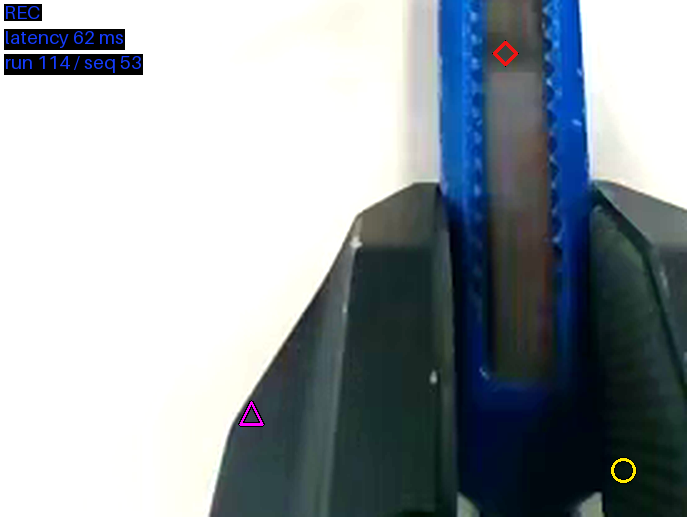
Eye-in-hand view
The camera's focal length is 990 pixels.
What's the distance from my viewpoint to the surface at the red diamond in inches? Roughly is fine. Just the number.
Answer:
4
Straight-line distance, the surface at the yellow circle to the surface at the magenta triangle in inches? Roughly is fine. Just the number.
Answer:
1
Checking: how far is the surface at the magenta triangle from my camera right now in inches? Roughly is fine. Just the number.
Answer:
3
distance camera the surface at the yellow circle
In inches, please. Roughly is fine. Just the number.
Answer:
3
